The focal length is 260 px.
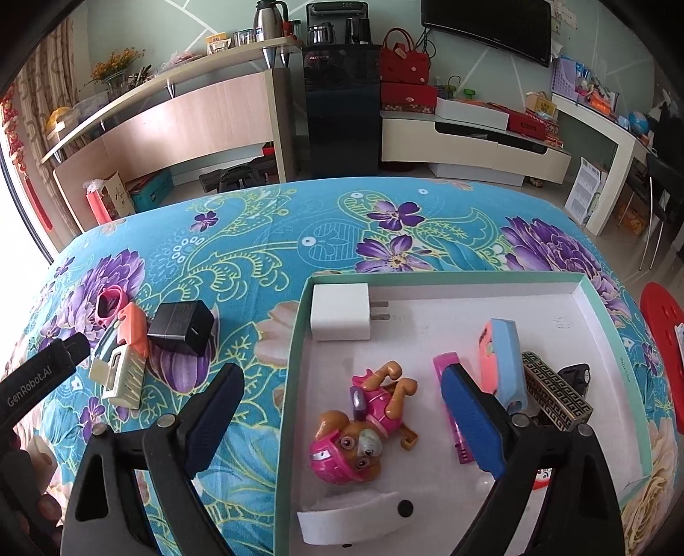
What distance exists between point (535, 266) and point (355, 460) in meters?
0.272

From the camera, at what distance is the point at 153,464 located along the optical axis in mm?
45

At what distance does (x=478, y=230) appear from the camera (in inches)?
10.77

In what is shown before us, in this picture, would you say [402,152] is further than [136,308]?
Yes

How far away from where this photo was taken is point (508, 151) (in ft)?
3.471

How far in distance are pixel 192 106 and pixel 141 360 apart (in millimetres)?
1382

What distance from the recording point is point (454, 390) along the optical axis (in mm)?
96

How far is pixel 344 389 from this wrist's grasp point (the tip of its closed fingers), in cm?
5.1

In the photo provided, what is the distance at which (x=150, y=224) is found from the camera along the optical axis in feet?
1.081

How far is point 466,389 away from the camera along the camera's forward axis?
0.085 m

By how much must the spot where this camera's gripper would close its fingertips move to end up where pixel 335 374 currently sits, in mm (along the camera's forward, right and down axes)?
(50, -5, 20)

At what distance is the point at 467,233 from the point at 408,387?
20.8 centimetres

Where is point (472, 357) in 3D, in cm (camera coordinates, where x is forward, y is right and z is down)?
(17.7, 10.0, 4.8)

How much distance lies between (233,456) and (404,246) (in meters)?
0.242

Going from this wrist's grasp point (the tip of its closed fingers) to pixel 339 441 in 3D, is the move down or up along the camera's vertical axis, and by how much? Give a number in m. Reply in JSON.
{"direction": "down", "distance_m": 0.039}

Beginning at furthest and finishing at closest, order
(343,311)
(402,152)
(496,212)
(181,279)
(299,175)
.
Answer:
(299,175) > (402,152) > (496,212) > (181,279) > (343,311)

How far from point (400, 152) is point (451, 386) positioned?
4.168ft

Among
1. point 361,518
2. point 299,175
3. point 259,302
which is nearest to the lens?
point 361,518

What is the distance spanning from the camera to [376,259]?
25.2 centimetres

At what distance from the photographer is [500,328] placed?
0.152 m

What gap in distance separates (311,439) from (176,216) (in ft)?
1.175

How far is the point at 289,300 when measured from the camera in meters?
0.226

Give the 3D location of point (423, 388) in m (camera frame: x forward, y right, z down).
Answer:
(0.166, 0.057, 0.065)

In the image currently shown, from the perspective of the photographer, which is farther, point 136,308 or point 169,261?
point 169,261

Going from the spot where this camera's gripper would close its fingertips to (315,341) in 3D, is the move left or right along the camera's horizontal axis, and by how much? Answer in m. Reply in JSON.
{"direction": "left", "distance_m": 0.020}

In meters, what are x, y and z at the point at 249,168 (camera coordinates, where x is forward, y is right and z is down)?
(0.909, -0.361, -0.497)
